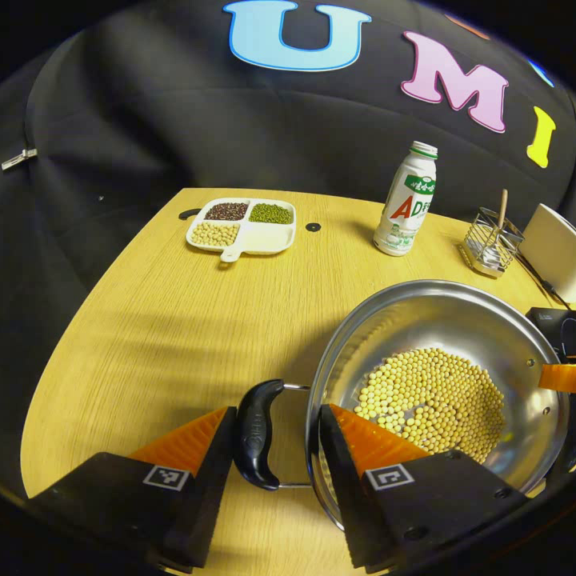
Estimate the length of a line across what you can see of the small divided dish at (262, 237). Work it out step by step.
Physical span ≈ 16.0 cm
Edges: (187, 230), (295, 230)
Span in the image = 295 - 187 = 108 px
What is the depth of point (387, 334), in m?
0.213
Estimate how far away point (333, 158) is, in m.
0.513
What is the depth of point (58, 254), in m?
0.484
